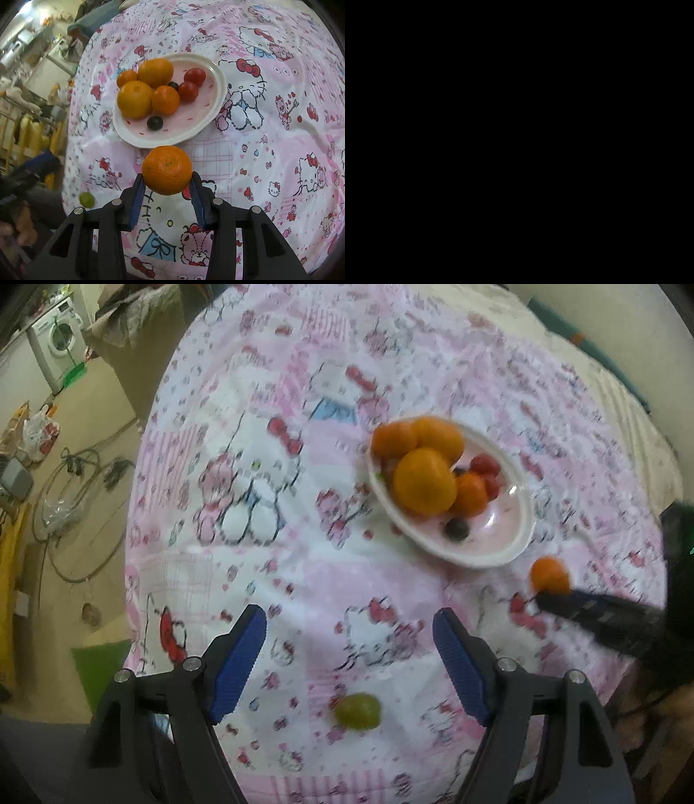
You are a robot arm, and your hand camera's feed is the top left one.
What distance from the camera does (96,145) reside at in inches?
9.29

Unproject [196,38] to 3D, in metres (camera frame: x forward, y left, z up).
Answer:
(0.231, -0.068, 0.242)

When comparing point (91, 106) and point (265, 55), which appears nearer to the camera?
point (265, 55)

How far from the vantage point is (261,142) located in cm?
13.4

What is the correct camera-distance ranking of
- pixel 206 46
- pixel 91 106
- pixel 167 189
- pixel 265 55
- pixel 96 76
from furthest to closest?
pixel 96 76, pixel 91 106, pixel 206 46, pixel 265 55, pixel 167 189

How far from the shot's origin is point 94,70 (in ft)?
1.021

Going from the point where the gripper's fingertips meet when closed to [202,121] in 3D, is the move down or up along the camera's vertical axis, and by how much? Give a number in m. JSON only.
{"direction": "up", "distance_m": 0.063}

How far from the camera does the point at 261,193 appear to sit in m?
0.111

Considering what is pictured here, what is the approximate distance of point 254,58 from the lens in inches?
6.38

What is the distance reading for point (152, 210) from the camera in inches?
6.49

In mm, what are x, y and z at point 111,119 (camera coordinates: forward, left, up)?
(249, 113, 49)

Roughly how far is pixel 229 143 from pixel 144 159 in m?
0.104

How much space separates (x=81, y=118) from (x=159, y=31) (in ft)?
1.089

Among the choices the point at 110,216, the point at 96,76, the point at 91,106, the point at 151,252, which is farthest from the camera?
the point at 96,76

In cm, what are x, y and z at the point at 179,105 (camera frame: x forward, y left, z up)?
(20.6, -1.9, 6.1)

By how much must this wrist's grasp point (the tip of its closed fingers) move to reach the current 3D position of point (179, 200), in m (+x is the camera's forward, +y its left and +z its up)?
(0.026, -0.015, -0.035)

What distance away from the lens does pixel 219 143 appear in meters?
0.157

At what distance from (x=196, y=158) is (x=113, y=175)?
138 millimetres

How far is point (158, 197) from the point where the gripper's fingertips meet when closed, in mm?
57

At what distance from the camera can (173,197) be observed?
0.162 m

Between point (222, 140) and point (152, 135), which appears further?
point (152, 135)

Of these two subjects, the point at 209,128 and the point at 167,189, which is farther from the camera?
the point at 209,128

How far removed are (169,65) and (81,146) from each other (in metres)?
0.239

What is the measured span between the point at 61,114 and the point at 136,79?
6.037 ft

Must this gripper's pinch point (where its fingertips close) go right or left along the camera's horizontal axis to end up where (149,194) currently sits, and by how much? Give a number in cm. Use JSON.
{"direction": "left", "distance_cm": 2.7}

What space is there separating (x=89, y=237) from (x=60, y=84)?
274.6 cm

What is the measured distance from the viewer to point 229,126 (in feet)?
0.511
